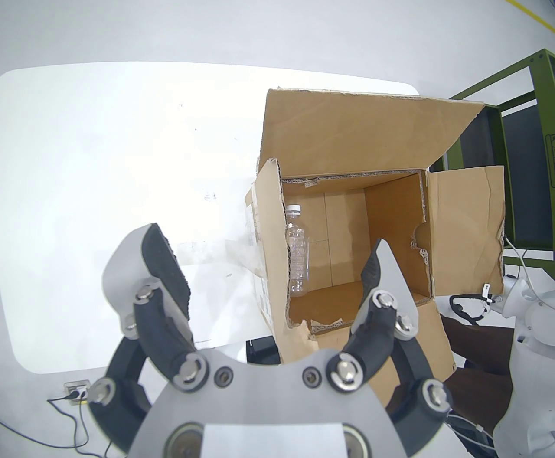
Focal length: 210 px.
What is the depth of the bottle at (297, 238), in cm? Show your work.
Real span ≈ 19.0 cm
Endpoints: (296, 204), (300, 295)
Span in pixels = √((300 - 296)² + (295 - 204)²) = 91 px
Distance = focal length · real span / span in pixels = 210 · 19.0 / 91 = 43.8 cm
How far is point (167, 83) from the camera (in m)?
0.40
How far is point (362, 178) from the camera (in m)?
0.36
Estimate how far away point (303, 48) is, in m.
1.10
